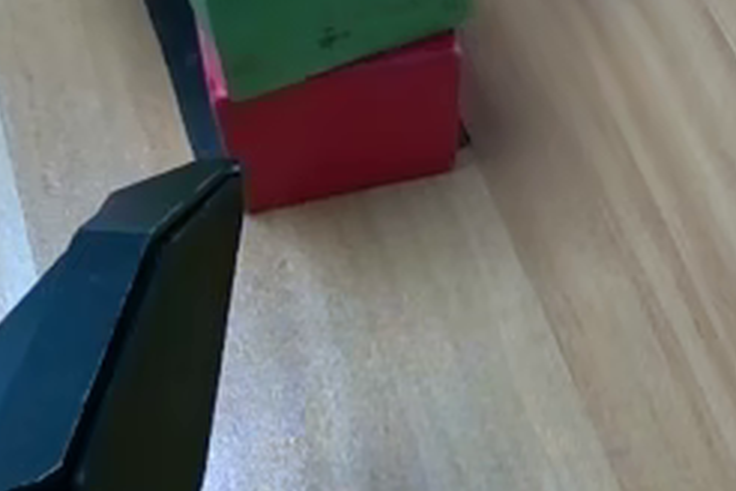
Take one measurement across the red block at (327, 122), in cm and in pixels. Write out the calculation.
True size ≈ 4.1 cm
Opposite edges: (219, 127), (461, 118)
Size in pixels = sqrt((461 - 219)^2 + (127 - 118)^2) = 242 px
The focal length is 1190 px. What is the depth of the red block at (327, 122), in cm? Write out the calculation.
Distance = focal length * true size / size in pixels = 1190 * 4.1 / 242 = 20.2 cm
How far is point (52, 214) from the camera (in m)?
0.208
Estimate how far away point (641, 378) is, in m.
0.199
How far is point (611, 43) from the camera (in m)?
0.233
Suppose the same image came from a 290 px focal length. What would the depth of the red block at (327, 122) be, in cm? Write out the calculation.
Distance = focal length * true size / size in pixels = 290 * 4.1 / 242 = 4.9 cm
